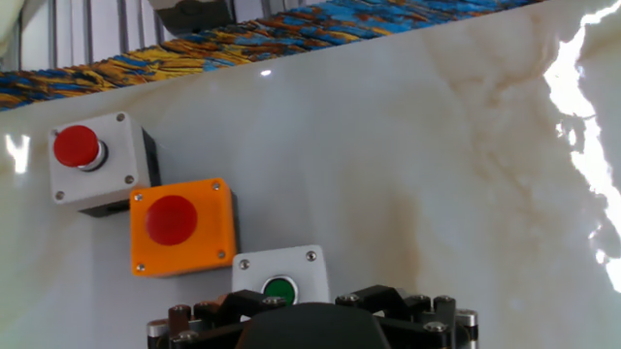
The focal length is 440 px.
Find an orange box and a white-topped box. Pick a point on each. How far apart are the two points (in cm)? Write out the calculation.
Orange box: at (182, 225), depth ≈ 34.4 cm
White-topped box: at (92, 159), depth ≈ 35.6 cm
Difference across the image ≈ 9.2 cm
Depth difference = 35.6 - 34.4 = 1.2 cm
Total distance = √(difference across the image² + depth difference²) = √(9.2² + 1.2²) = 9.3 cm
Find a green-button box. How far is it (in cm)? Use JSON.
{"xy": [279, 281], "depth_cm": 33.1}
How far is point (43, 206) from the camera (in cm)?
44.0
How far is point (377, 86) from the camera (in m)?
0.464
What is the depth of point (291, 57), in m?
0.476
